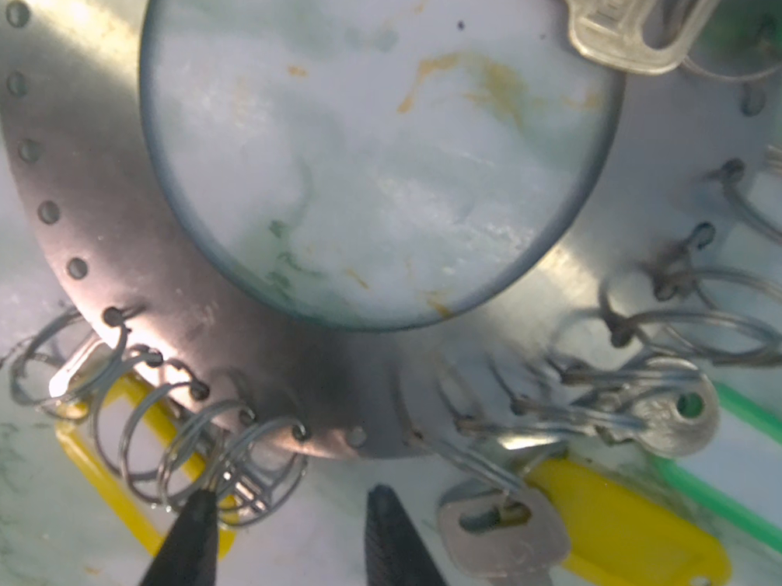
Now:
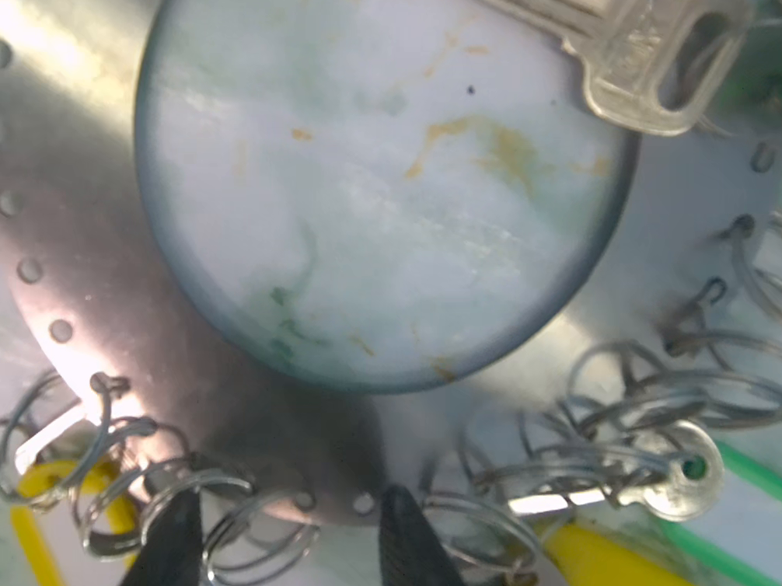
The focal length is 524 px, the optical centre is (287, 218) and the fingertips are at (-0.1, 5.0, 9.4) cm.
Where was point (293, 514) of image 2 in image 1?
[290, 444]
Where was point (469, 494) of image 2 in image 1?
[457, 438]
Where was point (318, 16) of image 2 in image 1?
out of view
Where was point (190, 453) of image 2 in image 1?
[196, 380]
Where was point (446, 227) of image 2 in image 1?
[438, 161]
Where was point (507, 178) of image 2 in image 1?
[497, 112]
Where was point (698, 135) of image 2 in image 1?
[686, 78]
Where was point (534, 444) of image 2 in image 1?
[525, 383]
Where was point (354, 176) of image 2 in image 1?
[347, 111]
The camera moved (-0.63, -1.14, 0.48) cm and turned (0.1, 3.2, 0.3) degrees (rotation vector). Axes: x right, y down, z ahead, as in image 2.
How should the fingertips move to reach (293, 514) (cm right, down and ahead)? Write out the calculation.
Match in image 1: (290, 444)
Lens distortion: small
Corrected for the turn = (290, 444) rotated by (-0.1, -3.2, -0.3) degrees = (262, 445)
Disparity in y = 445 - 514 = -69 px
Pixels from centre = 445 - 218 = 227 px
Depth = (focal length · move down - pixels from centre · move ahead) / disparity = (524 · (-1.14) - 227 · 0.48) / (-69) = (-597.36 - 108.96) / (-69) = -706.32 / (-69) = 10.2 cm
Right of the camera ≈ 0.1 cm
Down from the camera ≈ 5.4 cm
Offset = (right, down, depth) - fingertips = (0.1, 5.4, 10.2) - (-0.1, 5.0, 9.4) = (0.2, 0.4, 0.8) cm
Would closing now pinch that exact spot? maybe
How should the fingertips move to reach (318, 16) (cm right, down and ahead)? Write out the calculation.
Match in image 1: out of view, so can't triangulate
Estimated depth ≈ 8.9 cm
Right of the camera ≈ 0.5 cm
Down from the camera ≈ -3.2 cm
Offset = (right, down, depth) - fingertips = (0.5, -3.2, 8.9) - (-0.1, 5.0, 9.4) = (0.6, -8.2, -0.5) cm
Would closing now pinch that exact spot? no
